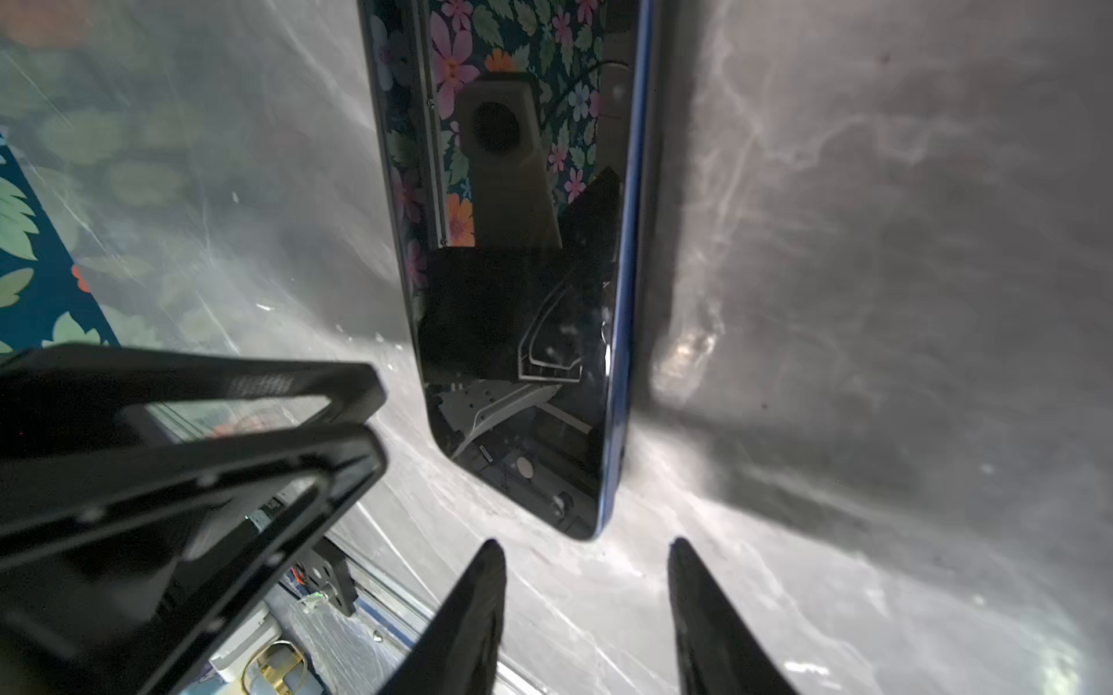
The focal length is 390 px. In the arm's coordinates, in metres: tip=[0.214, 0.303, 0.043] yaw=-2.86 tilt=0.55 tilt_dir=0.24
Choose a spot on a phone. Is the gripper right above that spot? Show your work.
Phone: at (531, 310)
Spot straight below the gripper: (598, 523)
Offset right in the image ≈ -0.018 m
Offset up in the image ≈ 0.053 m
Image right, in the arm's axes = (cos(yaw), sin(yaw)) = (cos(-2.86), sin(-2.86)) = (-0.961, -0.278)
Image up, in the arm's axes = (-sin(yaw), cos(yaw)) = (0.278, -0.961)
Move = offset right · image right + offset up · image up = -0.018 · (-0.961, -0.278) + 0.053 · (0.278, -0.961) = (0.032, -0.046) m
Target = tip + move = (0.214, 0.303) + (0.032, -0.046) = (0.246, 0.257) m
Length of the move = √(0.032² + (-0.046)²) = 0.056 m
Lined up (within 0.02 m)? 0.056 ≥ 0.02, so no
